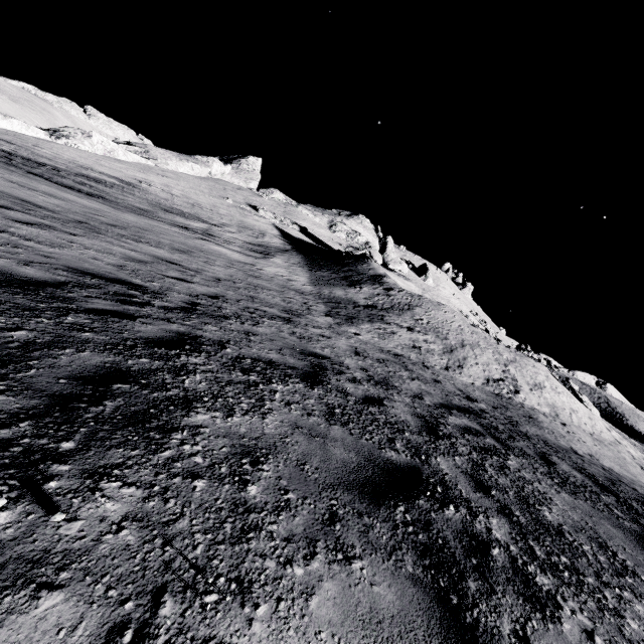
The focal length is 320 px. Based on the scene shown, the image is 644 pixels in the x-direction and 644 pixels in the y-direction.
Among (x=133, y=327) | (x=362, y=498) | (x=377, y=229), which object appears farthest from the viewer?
(x=377, y=229)

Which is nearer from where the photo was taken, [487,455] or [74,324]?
[74,324]

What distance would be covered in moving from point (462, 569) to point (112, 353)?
11.5 feet

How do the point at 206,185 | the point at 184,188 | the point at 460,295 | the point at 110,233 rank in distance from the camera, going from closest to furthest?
1. the point at 110,233
2. the point at 184,188
3. the point at 206,185
4. the point at 460,295

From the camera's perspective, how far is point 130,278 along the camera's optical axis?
648 cm

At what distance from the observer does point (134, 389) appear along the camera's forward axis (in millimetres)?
2711

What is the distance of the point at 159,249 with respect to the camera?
10.8m

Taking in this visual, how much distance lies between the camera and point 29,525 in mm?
1368

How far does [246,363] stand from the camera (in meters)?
4.53

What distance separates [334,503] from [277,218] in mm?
39220

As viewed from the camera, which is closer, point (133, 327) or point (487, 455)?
point (133, 327)

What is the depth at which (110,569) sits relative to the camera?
4.37ft

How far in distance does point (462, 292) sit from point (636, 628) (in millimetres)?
79361

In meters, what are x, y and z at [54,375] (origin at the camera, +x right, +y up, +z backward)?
(-2.07, -0.42, -2.49)

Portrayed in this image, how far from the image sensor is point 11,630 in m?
1.05

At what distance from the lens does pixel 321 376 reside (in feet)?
18.3

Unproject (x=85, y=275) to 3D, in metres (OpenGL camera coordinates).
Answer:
(-4.05, 0.80, -5.51)

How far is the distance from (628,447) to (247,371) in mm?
22134

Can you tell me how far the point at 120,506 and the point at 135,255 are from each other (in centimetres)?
852

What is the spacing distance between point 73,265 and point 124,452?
526 cm

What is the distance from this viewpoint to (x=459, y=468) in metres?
4.08

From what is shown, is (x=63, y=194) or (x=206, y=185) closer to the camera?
(x=63, y=194)

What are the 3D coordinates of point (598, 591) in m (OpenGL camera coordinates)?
(2.29, -2.24, -2.67)
